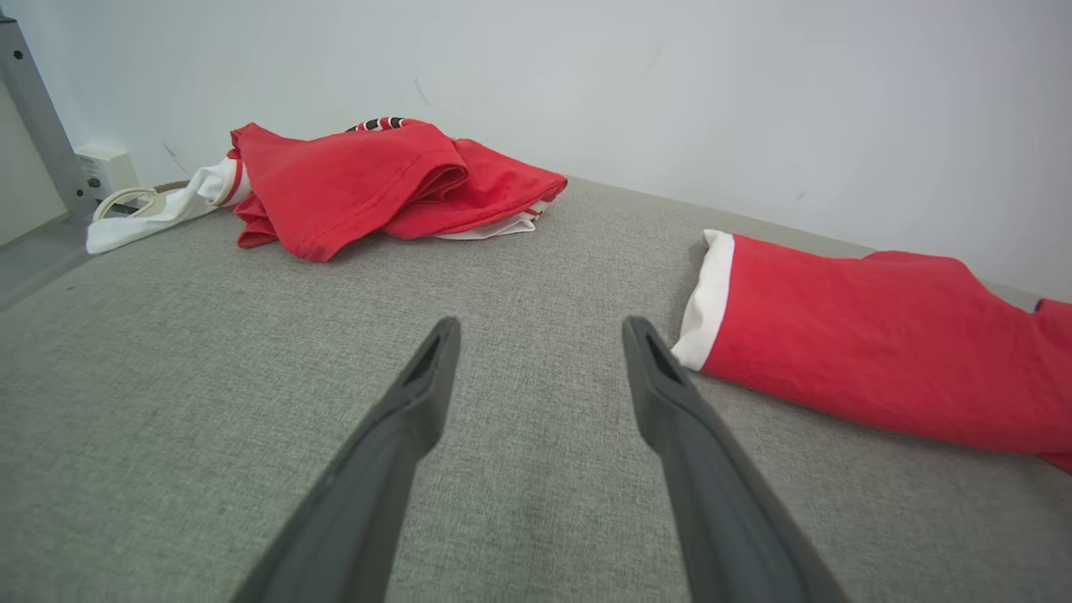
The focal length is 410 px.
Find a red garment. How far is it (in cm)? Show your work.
Position in the image: (404, 181)
Edges: (251, 194), (563, 178)
Apparent size = √((563 - 251)² + (194 - 178)²) = 312 px
Real size ≈ 19.6 cm
Depth = focal length × real size / apparent size = 410 × 19.6 / 312 = 25.8 cm
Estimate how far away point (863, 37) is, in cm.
45.7
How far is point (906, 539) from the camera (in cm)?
16.1
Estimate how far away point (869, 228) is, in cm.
57.6
